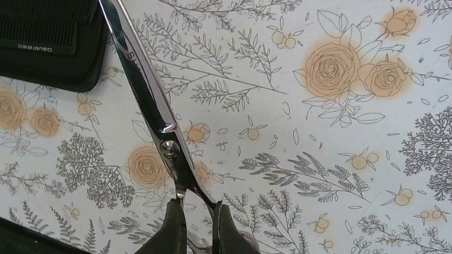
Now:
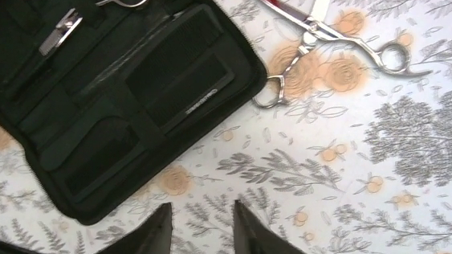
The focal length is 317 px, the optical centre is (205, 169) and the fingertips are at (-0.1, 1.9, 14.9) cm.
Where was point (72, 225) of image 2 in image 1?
[82, 213]
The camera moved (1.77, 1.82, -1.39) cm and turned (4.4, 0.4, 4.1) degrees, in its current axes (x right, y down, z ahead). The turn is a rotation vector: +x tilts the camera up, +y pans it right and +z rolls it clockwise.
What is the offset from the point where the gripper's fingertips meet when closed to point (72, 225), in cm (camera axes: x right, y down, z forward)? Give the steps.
Same point in image 1: (82, 213)
Lens distortion: small
Without the rotation = (82, 213) rotated by (-4.4, -0.4, -4.1) degrees = (82, 247)
Shift in y = 247 - 225 = 22 px
Pixels from centre = 247 - 169 = 78 px
Depth = (focal length × move down - pixels from centre × move ahead) / shift = (317 × 1.82 - 78 × (-1.39)) / 22 = (576.94 - (-108.42)) / 22 = 685.36 / 22 = 31.2 cm
Right of the camera ≈ -13.2 cm
Down from the camera ≈ 5.5 cm
Offset = (right, down, depth) - fingertips = (-13.2, 5.5, 31.2) - (-0.1, 1.9, 14.9) = (-13.1, 3.6, 16.3) cm
Is that point where the fingertips would close? no
